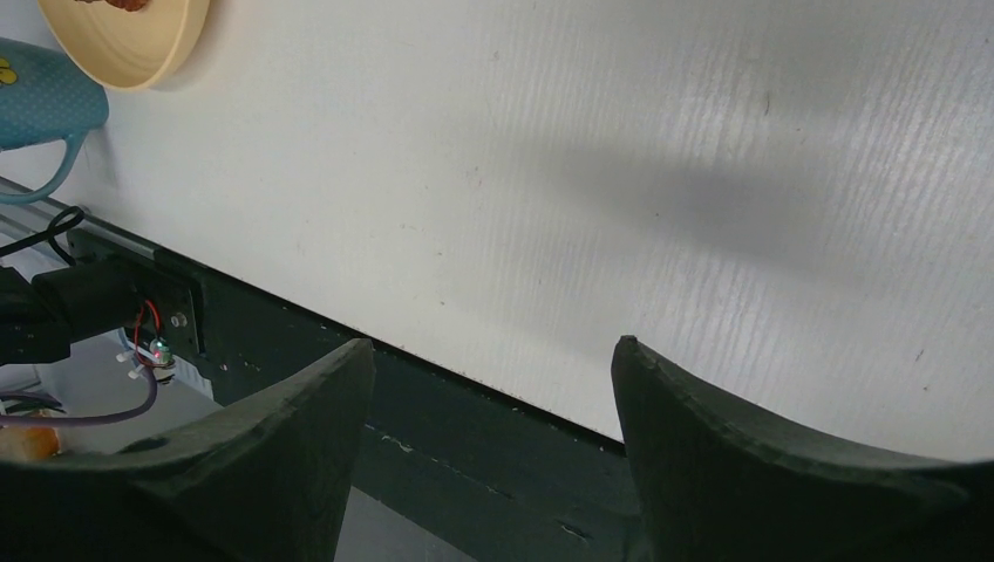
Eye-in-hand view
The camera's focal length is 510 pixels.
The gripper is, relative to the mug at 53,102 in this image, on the right.
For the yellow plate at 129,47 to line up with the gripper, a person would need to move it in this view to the right.
